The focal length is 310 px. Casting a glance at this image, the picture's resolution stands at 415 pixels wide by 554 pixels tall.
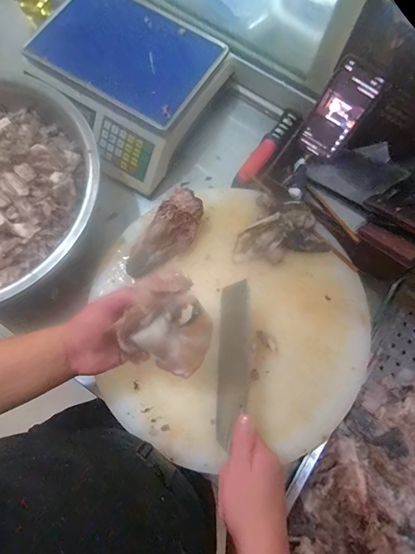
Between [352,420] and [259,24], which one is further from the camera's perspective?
[259,24]

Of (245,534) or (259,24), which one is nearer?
(245,534)

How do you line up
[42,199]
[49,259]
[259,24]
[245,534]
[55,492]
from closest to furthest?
[245,534] → [55,492] → [49,259] → [42,199] → [259,24]

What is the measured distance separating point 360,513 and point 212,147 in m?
0.684

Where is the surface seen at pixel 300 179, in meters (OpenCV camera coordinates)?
(0.172, -0.180, 0.576)

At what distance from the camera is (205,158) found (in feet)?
2.144

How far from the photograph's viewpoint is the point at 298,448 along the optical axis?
0.460 m

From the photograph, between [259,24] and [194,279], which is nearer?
[194,279]

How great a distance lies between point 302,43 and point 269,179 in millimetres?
368

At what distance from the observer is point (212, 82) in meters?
0.590

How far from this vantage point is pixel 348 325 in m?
0.509

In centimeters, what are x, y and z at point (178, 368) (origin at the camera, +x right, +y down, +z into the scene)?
(-3.6, 11.2, 38.4)

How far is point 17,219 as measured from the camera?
0.490 m

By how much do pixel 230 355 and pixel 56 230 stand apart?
13.44 inches

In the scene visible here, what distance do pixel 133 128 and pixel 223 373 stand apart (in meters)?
0.451

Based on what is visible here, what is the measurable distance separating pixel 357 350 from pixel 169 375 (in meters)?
0.301

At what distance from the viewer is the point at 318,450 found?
502mm

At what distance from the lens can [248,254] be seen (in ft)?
1.747

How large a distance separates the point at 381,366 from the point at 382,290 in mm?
144

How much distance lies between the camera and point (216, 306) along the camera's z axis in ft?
1.693

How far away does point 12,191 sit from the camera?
19.31 inches

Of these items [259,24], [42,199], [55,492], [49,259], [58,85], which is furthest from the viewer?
[259,24]

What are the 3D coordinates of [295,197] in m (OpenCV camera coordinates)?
(0.145, -0.132, 0.517)
